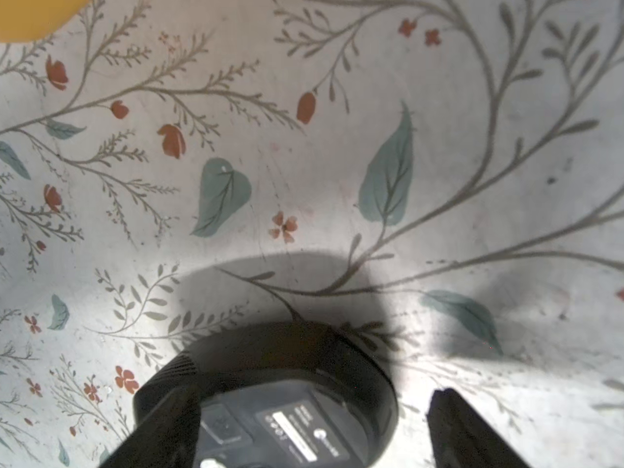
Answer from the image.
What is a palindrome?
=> A palindrome is a word or phrase that reads the same forwards and backwards.
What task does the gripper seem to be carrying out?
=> It seems to be reaching for a dark, rounded object on a patterned surface, perhaps to pick it up.
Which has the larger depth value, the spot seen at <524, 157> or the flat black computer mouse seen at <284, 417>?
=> The flat black computer mouse.
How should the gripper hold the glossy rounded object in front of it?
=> Gently, by its opposite sides
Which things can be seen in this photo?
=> A black rounded object with labels, part of something yellow, dark gripper fingers and a surface with a floral pattern are in view.
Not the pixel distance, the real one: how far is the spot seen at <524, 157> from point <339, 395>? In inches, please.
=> 3.1 in.
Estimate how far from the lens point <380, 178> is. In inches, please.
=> 3.8 in.
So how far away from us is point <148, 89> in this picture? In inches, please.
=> 4.5 in.
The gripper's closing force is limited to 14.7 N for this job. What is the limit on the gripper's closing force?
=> 14.7 N
